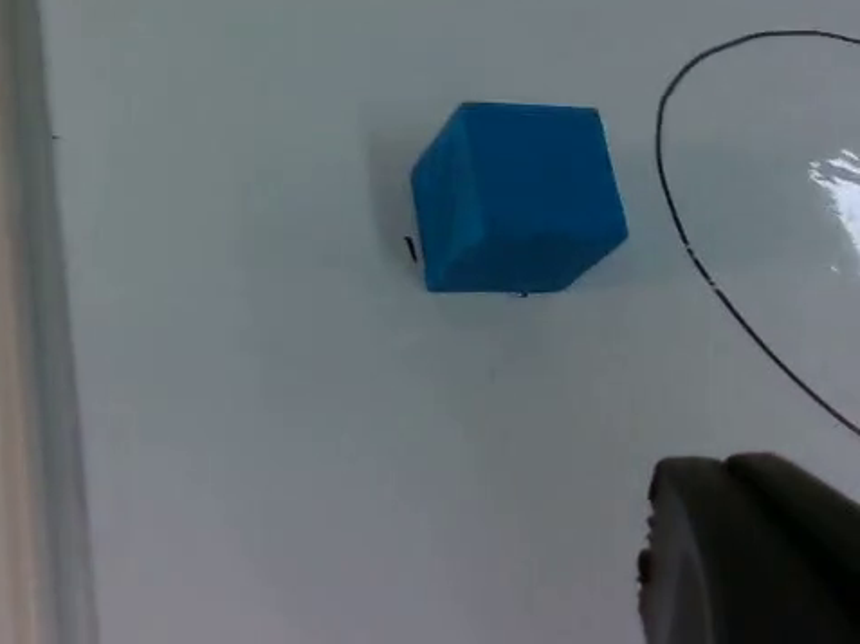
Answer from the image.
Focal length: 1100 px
[request] Give me the width of the blue cube, please. (in m)
[reply] 0.072 m.
[request] Please report the distance between the lens and the blue cube. (in m)
[reply] 0.349 m.
